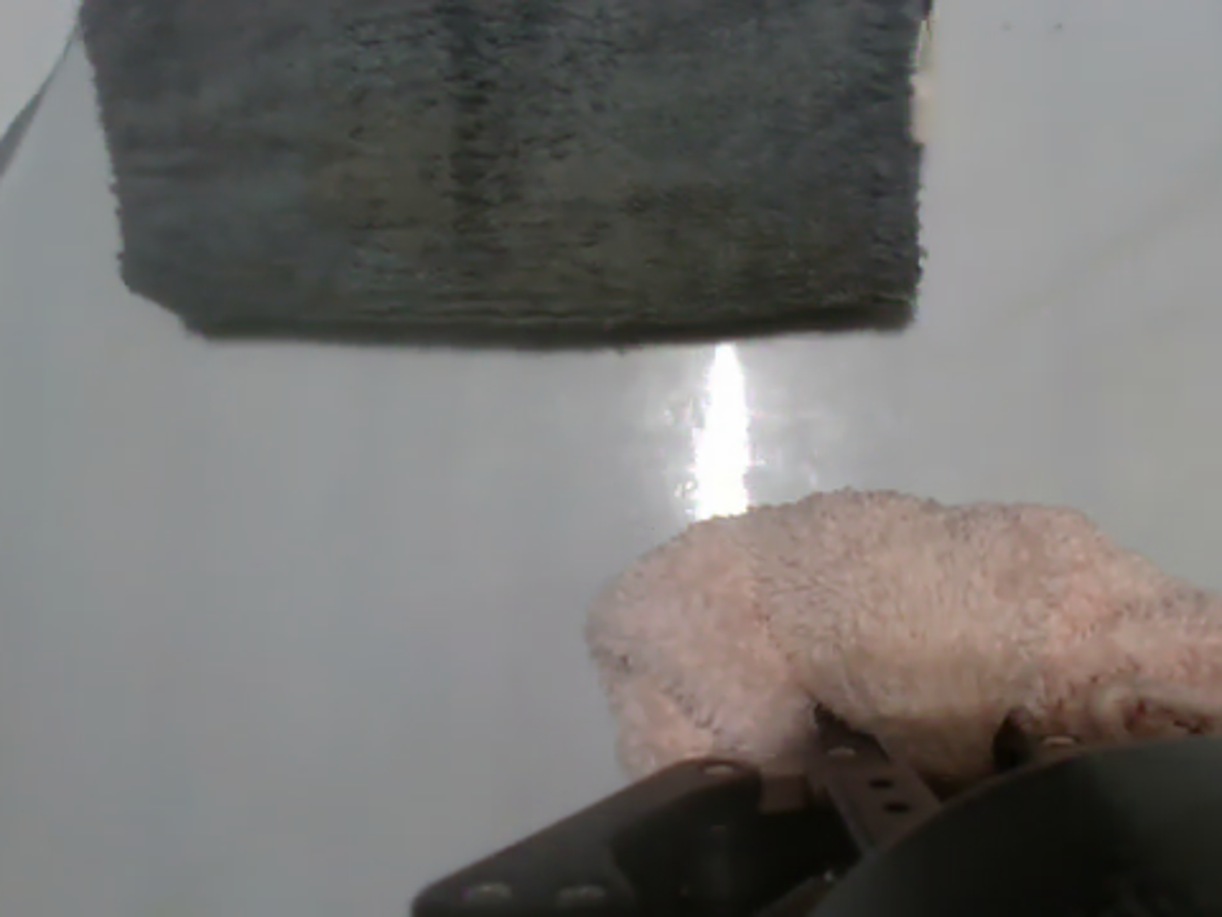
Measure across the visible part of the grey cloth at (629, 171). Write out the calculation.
Actual size ~ 18.5 cm
Endpoints: (115, 171), (917, 171)
Apparent size = 917 - 115 = 802 px
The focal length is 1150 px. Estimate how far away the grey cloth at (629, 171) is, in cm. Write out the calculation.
Depth = focal length * actual size / apparent size = 1150 * 18.5 / 802 = 26.5 cm
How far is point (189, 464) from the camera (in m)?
0.30
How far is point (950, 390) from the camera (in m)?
0.29
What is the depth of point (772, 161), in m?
0.26
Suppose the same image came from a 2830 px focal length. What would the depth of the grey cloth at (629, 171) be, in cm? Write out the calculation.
Depth = focal length * actual size / apparent size = 2830 * 18.5 / 802 = 65.3 cm
